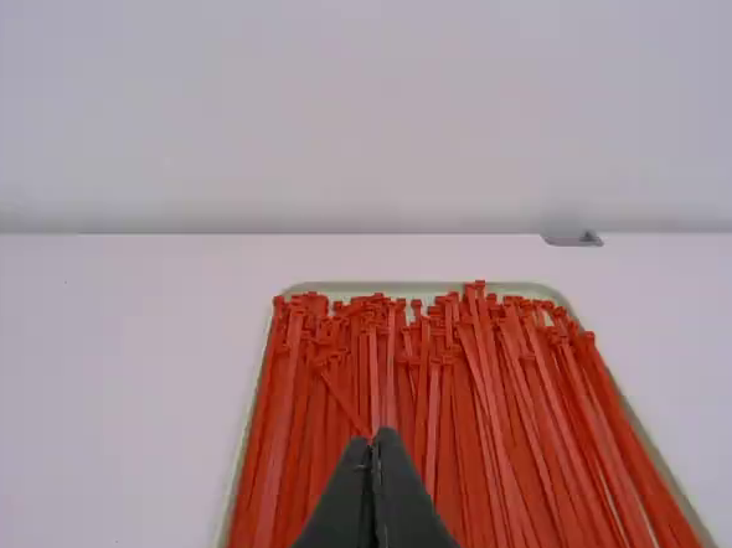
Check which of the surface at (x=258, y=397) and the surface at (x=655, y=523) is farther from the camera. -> The surface at (x=258, y=397)
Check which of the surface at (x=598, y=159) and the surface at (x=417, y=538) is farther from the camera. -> The surface at (x=598, y=159)
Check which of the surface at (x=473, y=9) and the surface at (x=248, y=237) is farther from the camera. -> The surface at (x=248, y=237)
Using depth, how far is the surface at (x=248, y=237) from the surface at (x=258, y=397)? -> 0.263 metres
